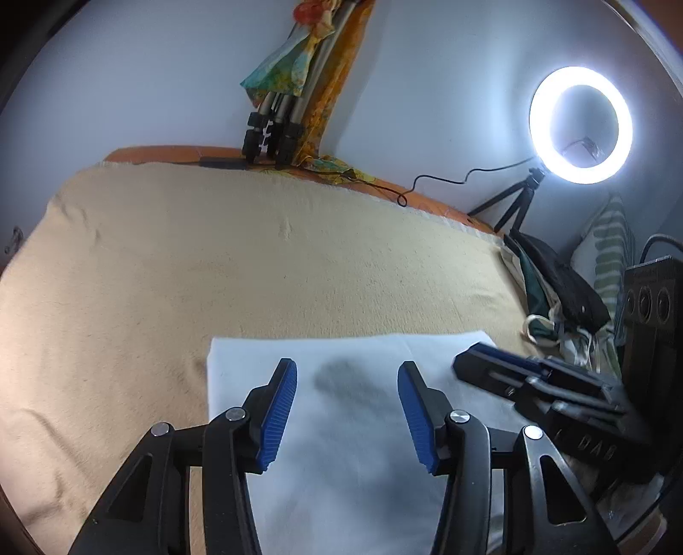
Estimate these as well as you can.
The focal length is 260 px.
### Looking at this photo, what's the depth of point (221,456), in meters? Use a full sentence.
Along the camera's viewing axis, point (221,456) is 0.056 m out.

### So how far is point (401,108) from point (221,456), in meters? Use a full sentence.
The distance of point (401,108) from point (221,456) is about 0.469 m.

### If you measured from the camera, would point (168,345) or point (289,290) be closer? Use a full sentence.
Checking point (168,345) against point (289,290), the one with less depth is point (168,345).

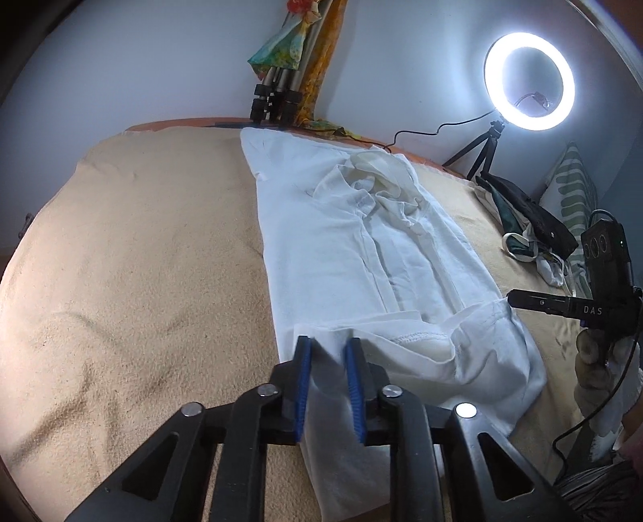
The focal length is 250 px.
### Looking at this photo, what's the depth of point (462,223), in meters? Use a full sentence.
Along the camera's viewing axis, point (462,223) is 0.324 m out.

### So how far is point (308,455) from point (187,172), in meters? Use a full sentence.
The distance of point (308,455) from point (187,172) is about 0.269 m.

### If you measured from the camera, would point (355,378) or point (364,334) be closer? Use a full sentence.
Checking point (355,378) against point (364,334), the one with less depth is point (355,378).

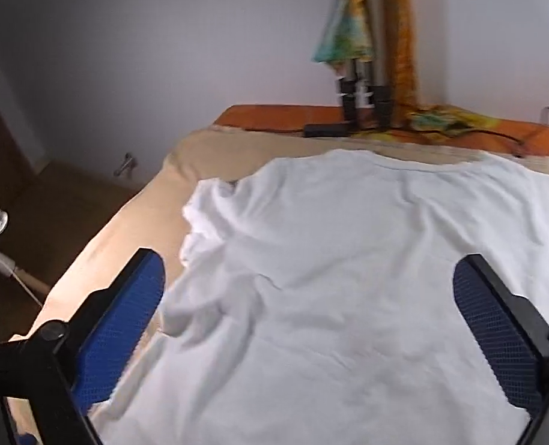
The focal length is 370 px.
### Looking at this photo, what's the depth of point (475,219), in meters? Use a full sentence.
Along the camera's viewing axis, point (475,219) is 0.346 m out.

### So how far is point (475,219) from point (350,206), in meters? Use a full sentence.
The distance of point (475,219) from point (350,206) is about 0.140 m.

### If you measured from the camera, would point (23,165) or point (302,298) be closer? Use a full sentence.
Checking point (23,165) against point (302,298), the one with less depth is point (302,298).

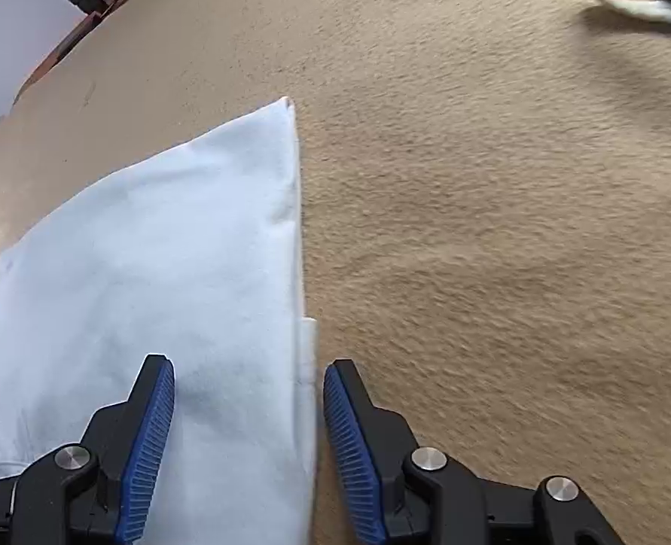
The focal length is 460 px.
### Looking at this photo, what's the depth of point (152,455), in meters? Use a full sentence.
Along the camera's viewing axis, point (152,455) is 0.091 m out.

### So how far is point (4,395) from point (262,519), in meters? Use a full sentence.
The distance of point (4,395) from point (262,519) is about 0.172 m.

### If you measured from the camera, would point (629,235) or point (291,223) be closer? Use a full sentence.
Checking point (629,235) against point (291,223), the one with less depth is point (629,235).

